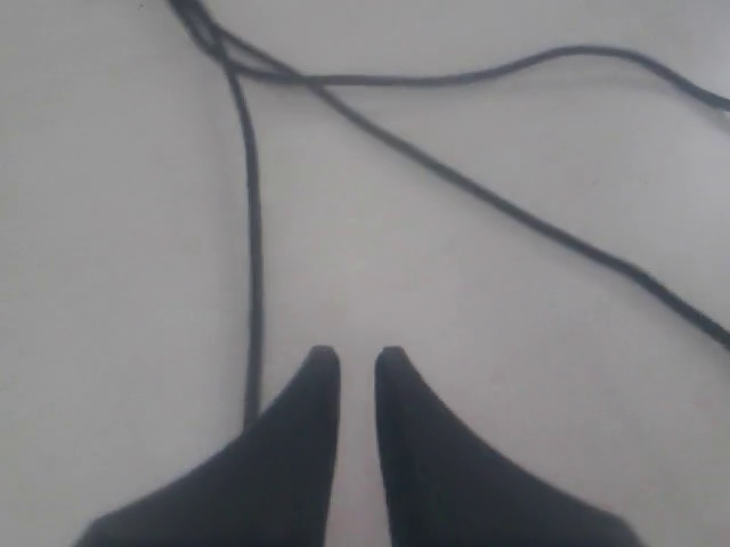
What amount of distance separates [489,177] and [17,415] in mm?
288

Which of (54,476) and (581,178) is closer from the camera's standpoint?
(54,476)

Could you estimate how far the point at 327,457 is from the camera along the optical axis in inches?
3.92

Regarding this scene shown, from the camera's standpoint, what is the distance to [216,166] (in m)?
0.351

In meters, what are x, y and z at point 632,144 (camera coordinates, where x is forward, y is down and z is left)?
(0.375, -0.069, -0.179)

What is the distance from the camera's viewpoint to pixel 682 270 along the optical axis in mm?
328

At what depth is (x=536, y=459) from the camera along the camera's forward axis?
0.885ft

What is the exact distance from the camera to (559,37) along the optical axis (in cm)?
42.8

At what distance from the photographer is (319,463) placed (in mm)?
84

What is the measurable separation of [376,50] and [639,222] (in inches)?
8.45

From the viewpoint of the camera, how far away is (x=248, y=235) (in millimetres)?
326

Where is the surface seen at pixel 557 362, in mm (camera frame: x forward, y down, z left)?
(294, 60, -101)

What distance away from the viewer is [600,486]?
0.266 meters

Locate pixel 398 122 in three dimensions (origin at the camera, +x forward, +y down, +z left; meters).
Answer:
(0.377, -0.084, -0.024)

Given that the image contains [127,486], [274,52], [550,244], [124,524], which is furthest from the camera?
[274,52]

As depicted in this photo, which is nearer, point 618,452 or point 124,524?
point 124,524

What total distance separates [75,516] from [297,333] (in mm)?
126

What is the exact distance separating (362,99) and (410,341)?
0.582 ft

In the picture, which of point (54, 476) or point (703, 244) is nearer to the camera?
point (54, 476)

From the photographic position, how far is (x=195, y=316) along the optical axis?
299 millimetres

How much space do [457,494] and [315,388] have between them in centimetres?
3.7

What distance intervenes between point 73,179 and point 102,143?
1.22 inches

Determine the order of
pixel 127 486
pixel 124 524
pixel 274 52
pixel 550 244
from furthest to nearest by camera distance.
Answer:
pixel 274 52
pixel 550 244
pixel 127 486
pixel 124 524
